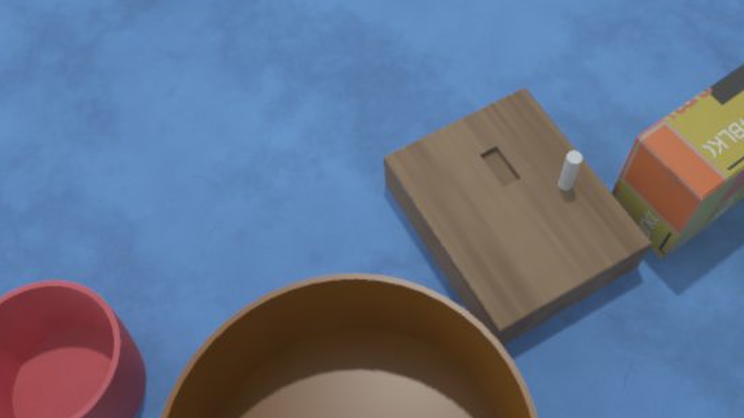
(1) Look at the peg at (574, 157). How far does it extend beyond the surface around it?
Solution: 1.8 cm
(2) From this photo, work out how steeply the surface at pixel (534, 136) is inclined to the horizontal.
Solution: 0°
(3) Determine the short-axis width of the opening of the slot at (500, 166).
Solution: 0.7 cm
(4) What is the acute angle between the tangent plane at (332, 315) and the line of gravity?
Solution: 0°
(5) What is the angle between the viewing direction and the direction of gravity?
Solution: 28°
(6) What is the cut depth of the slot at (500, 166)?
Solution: 0.3 cm
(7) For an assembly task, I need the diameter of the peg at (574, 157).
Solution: 0.5 cm
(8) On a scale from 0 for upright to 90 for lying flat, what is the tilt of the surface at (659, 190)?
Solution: 0°
